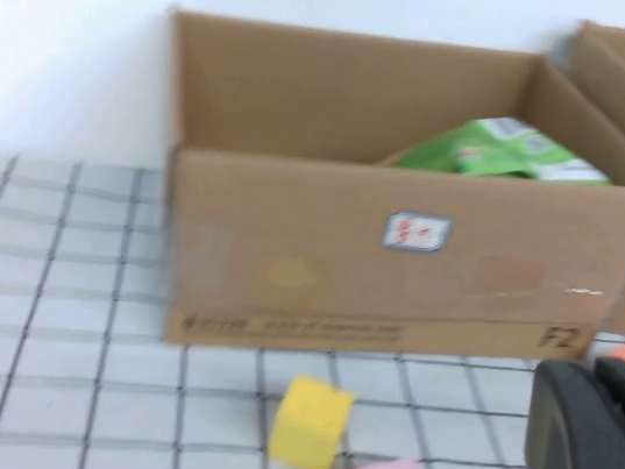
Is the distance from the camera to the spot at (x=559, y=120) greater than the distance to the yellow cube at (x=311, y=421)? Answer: Yes.
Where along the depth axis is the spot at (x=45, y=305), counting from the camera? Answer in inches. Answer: 17.8 inches.
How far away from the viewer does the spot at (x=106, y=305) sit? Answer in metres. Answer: 0.461 metres.
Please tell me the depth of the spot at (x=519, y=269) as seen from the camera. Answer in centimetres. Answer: 43.3 centimetres.
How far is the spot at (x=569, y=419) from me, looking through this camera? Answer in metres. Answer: 0.091 metres.
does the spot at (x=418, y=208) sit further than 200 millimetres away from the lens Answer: Yes.
